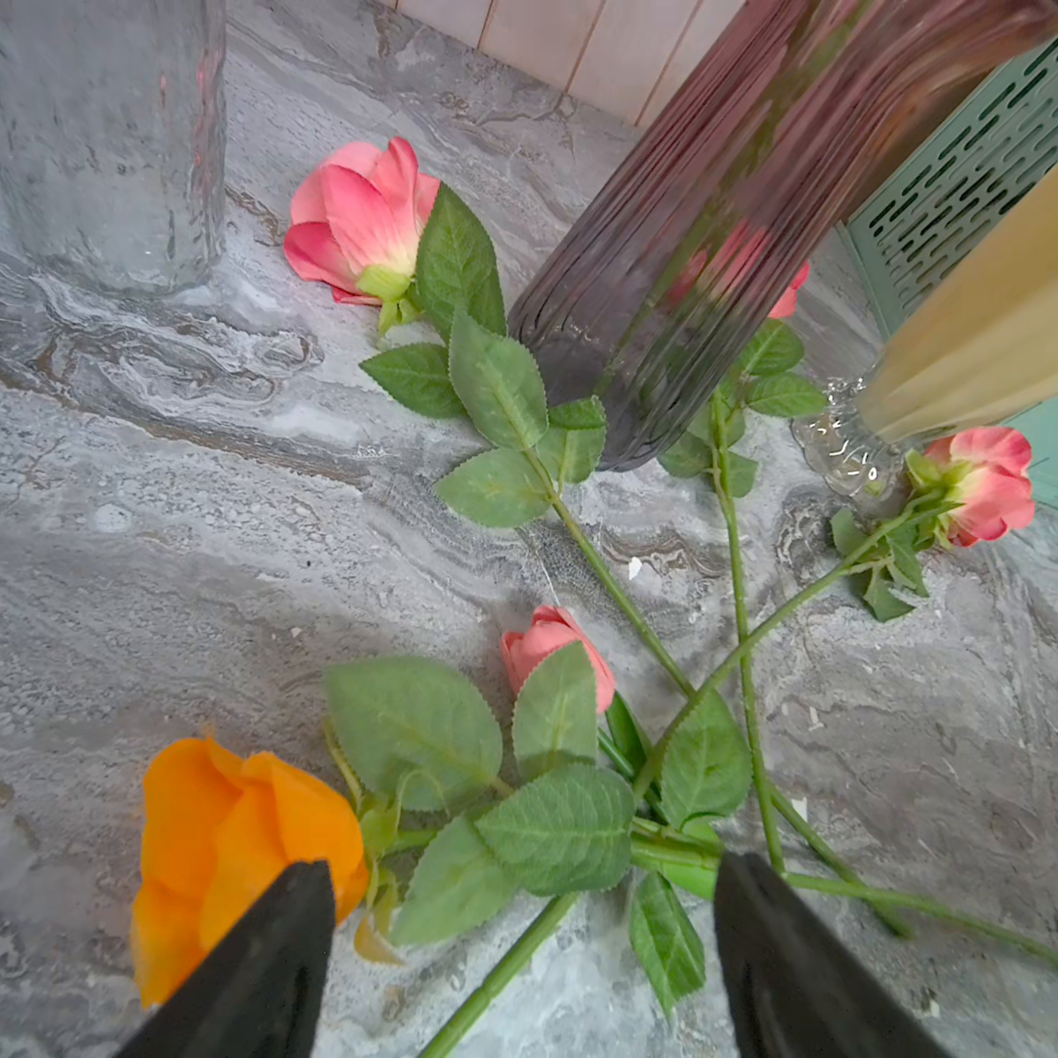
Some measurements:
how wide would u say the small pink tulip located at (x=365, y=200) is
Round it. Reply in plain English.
Close to 5cm.

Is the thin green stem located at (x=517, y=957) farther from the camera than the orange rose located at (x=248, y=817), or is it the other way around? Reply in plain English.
The thin green stem is deeper.

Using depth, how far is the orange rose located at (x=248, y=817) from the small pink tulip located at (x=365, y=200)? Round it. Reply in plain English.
22cm

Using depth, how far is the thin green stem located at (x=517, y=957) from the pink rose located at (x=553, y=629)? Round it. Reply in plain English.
approx 10cm

